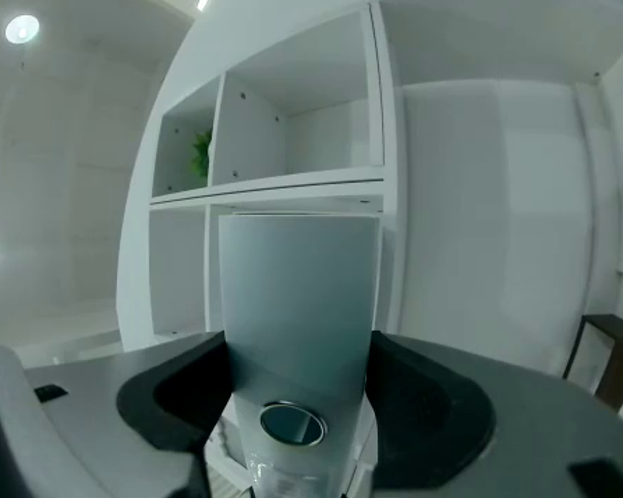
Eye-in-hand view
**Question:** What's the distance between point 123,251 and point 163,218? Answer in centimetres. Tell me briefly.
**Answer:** The distance separating point 123,251 and point 163,218 is roughly 143.1 cm.

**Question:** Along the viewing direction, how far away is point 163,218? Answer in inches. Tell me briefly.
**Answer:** The distance between the lens and point 163,218 is 21.4 in.

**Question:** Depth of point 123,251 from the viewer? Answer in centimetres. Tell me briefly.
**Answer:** The range from the camera to point 123,251 is 140.2 cm.

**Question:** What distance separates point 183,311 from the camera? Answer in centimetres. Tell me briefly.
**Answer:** In this image, the depth of point 183,311 is roughly 62.3 cm.

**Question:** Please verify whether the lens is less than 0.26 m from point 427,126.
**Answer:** nope

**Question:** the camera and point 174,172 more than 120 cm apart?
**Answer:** nope

